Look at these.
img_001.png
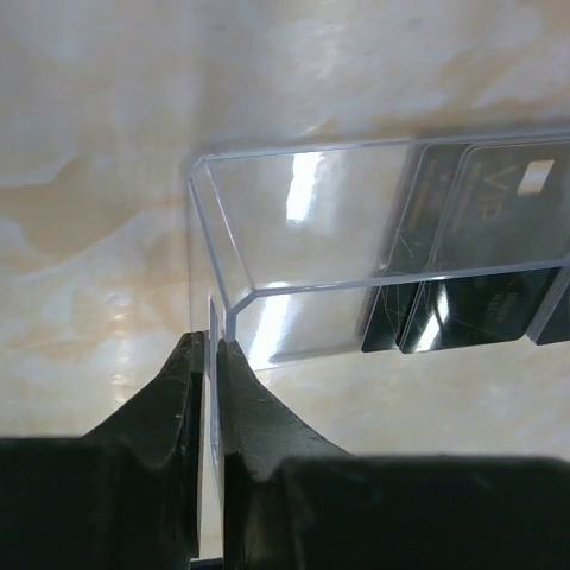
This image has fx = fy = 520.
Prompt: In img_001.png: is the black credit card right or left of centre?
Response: right

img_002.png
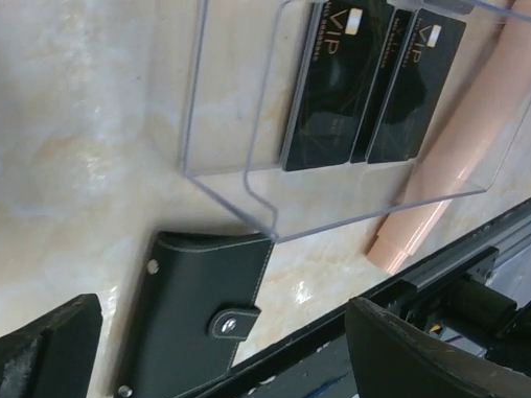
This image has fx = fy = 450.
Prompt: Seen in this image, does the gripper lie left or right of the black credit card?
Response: left

